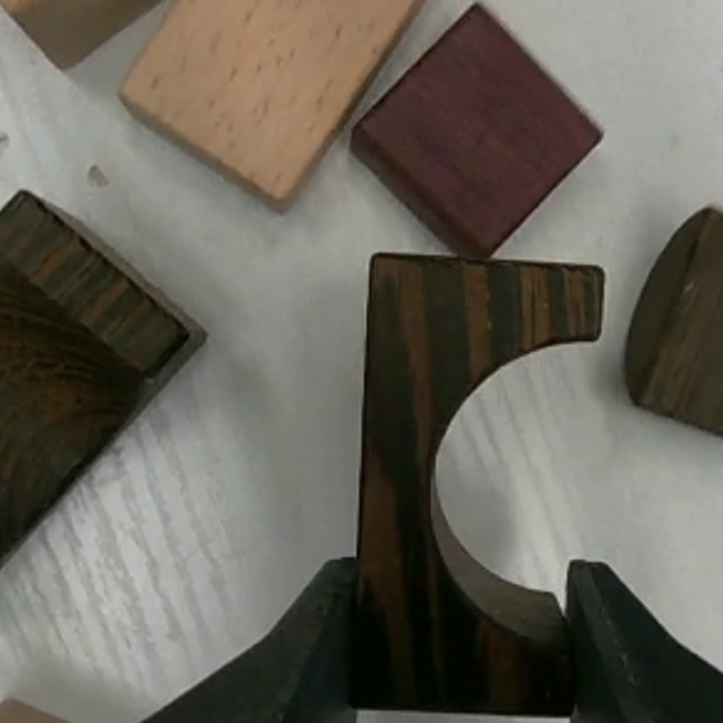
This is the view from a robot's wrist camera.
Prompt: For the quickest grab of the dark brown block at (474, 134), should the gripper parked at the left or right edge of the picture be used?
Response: right

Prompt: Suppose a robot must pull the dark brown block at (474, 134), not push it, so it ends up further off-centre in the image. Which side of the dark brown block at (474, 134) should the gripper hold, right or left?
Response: right

